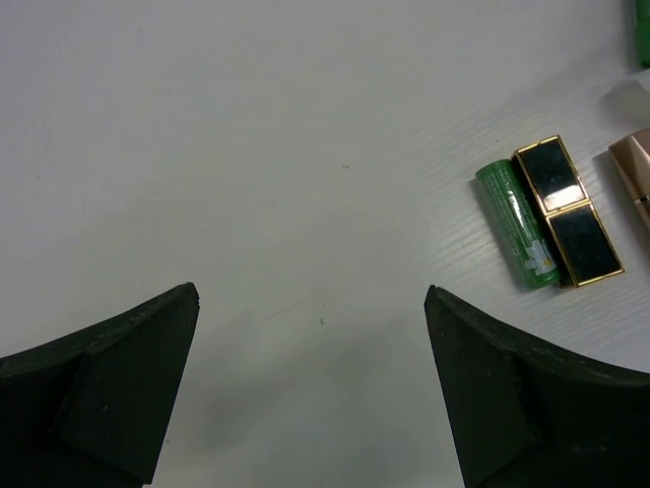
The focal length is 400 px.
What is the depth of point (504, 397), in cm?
8.6
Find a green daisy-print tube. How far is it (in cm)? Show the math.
Location: (520, 226)
Edge pixels: (491, 163), (545, 285)
Size in the image = sqrt((545 - 491)**2 + (285 - 163)**2) = 133 px
Real size ~ 6.7 cm
Distance from the camera = focal length * real size / size in the image = 400 * 6.7 / 133 = 20.2 cm
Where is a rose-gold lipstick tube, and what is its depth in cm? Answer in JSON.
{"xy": [631, 153], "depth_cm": 19.5}
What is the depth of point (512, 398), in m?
0.082
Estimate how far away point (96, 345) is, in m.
0.088
